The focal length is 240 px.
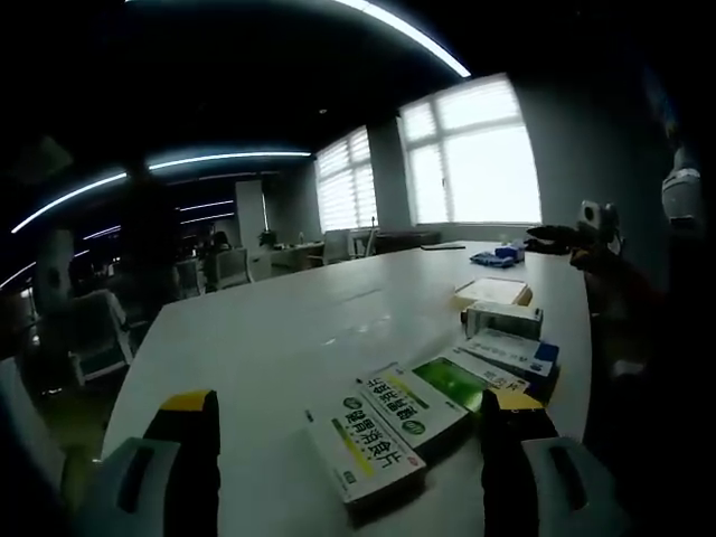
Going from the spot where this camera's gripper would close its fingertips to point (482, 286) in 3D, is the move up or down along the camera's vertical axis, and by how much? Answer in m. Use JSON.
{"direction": "up", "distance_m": 0.045}

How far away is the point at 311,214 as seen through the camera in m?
5.022

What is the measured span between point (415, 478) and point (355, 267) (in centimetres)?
102.4

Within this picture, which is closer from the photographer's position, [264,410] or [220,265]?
[264,410]

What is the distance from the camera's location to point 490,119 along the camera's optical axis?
5.905 feet

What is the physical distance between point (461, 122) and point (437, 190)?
959mm

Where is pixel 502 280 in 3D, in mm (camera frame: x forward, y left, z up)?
(585, -426, 13)

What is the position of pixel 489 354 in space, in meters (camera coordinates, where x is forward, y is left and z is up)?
(0.245, -0.164, -0.084)

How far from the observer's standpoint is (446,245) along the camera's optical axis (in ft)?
5.766

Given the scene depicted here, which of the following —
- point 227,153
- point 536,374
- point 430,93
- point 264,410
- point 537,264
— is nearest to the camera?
point 536,374

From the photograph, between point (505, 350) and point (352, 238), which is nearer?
point (505, 350)

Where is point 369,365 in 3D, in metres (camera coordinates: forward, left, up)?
(0.323, -0.022, -0.114)

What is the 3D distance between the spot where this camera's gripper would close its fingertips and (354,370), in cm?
20.0

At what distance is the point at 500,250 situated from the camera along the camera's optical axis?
0.963 m

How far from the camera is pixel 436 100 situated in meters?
2.211

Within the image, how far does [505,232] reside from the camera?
2.093 m

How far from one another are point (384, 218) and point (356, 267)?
258.2 cm

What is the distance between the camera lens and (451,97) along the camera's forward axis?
6.725ft

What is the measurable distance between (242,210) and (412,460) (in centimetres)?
623.0

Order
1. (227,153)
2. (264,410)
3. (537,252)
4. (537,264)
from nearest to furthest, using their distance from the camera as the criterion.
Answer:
1. (264,410)
2. (537,264)
3. (537,252)
4. (227,153)

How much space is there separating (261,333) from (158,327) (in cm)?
42.1

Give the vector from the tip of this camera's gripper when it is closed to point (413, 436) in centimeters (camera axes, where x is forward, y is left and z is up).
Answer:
(3.1, -4.9, -6.9)

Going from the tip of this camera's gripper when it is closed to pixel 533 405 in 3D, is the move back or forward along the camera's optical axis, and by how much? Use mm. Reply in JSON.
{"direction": "back", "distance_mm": 59}

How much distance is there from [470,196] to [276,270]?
2.960 metres

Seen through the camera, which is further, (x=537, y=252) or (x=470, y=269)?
(x=537, y=252)

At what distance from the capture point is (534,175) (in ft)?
5.449

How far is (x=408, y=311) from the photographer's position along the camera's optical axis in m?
0.505
